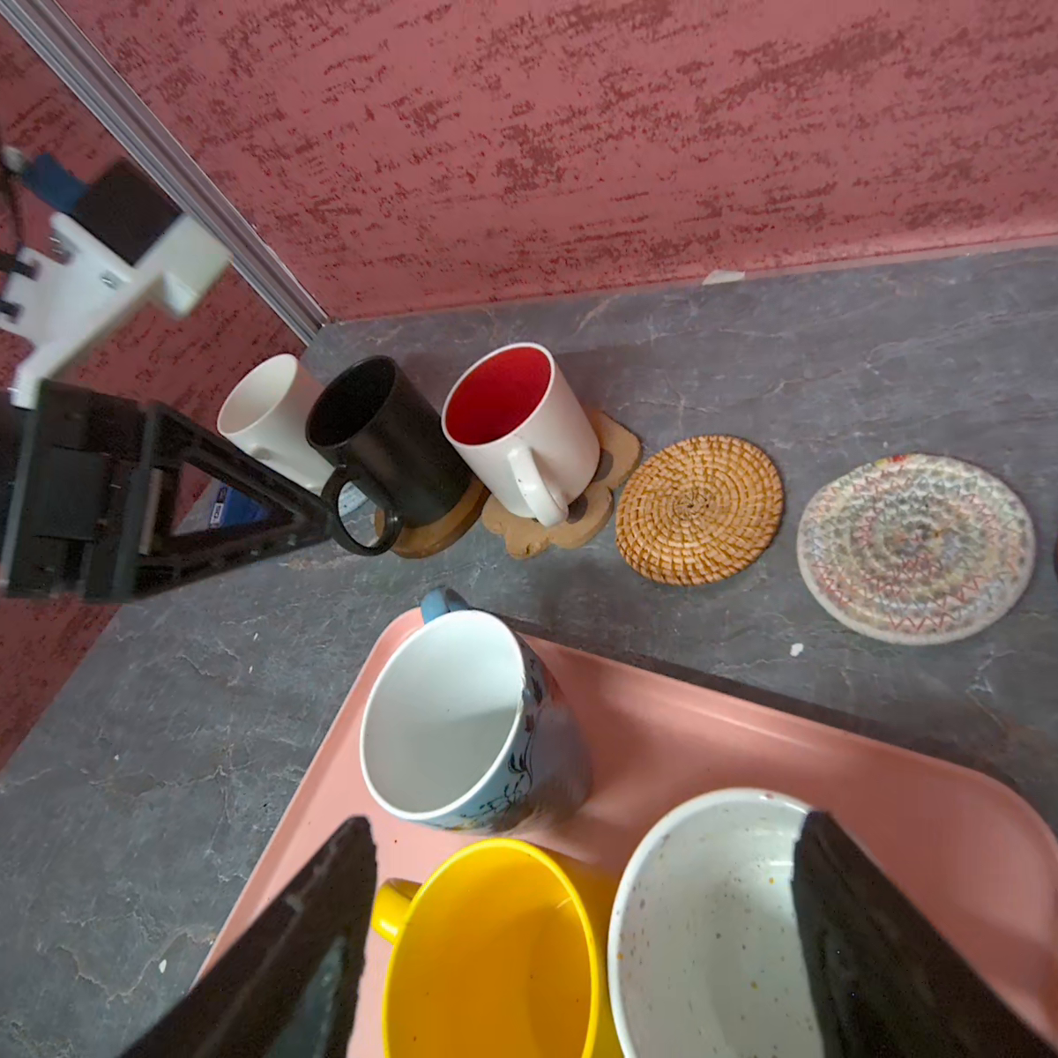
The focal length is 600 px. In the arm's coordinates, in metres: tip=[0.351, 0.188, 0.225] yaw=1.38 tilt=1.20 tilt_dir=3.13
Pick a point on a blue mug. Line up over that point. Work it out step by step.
Blue mug: at (473, 715)
Where the gripper would land: (789, 966)
Error right in the image ≈ -0.118 m
Error up in the image ≈ 0.095 m
Image right, in the arm's axes = (cos(yaw), sin(yaw)) = (cos(1.38), sin(1.38)) = (0.190, 0.982)
Image up, in the arm's axes = (-sin(yaw), cos(yaw)) = (-0.982, 0.190)
Move = error right × image right + error up × image up = -0.118 × (0.190, 0.982) + 0.095 × (-0.982, 0.190) = (-0.116, -0.098) m
New position = tip + move = (0.351, 0.188) + (-0.116, -0.098) = (0.235, 0.090) m
Distance to move = √((-0.116)² + (-0.098)²) = 0.152 m
Lined up already (within 0.02 m)? 0.152 ≥ 0.02, so no
